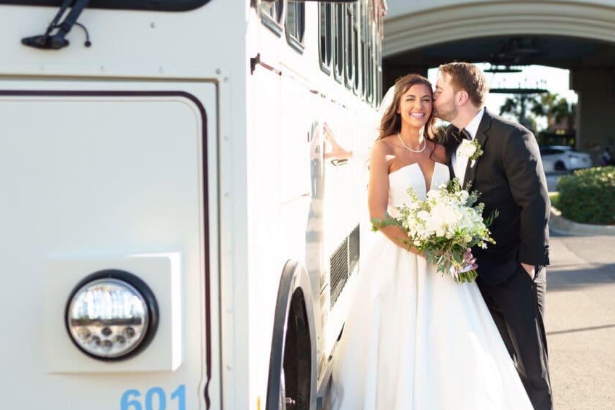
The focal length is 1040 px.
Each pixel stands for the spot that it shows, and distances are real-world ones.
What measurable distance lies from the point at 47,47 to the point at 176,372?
95 centimetres

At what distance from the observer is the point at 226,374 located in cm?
296

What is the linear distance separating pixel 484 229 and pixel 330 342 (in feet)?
4.14

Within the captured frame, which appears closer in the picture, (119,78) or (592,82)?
(119,78)

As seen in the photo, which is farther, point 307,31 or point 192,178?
point 307,31

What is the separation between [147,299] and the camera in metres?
2.79

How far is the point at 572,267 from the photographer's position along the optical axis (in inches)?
542

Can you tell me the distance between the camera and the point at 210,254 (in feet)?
9.58

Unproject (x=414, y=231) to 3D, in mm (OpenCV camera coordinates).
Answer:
(483, 121, 4639)

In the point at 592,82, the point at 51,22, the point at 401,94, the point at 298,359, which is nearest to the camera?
the point at 51,22

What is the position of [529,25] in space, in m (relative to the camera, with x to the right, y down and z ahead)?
(8.39, -6.79, 38.71)

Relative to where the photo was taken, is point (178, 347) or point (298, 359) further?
point (298, 359)

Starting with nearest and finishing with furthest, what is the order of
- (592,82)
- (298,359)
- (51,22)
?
(51,22), (298,359), (592,82)

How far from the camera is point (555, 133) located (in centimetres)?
7596

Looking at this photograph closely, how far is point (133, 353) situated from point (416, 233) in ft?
6.80

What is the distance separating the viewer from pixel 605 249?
16.0m

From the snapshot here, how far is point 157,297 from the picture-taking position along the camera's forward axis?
2826mm

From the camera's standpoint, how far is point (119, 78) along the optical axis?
2876 mm

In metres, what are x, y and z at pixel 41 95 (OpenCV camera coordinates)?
(-0.71, -0.29, 2.82)

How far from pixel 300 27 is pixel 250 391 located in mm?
1762

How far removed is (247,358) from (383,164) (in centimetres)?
223

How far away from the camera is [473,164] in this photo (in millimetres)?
5007

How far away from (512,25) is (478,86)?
34750 mm
